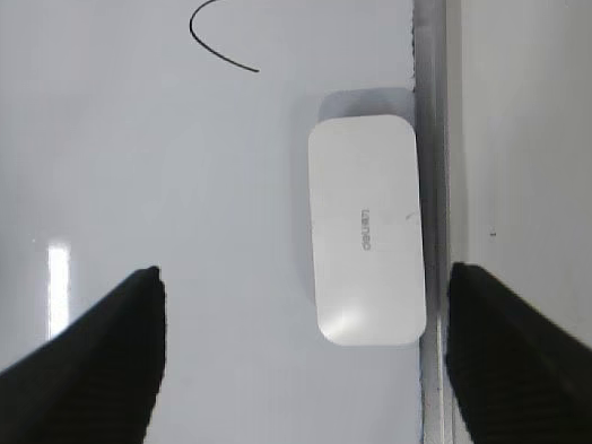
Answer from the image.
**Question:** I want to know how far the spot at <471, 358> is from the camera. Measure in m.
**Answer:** 0.107 m

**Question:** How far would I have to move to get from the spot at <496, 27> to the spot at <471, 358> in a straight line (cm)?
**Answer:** 27.0 cm

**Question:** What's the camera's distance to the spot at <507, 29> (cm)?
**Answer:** 32.0 cm

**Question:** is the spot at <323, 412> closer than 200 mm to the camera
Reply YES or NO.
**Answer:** NO

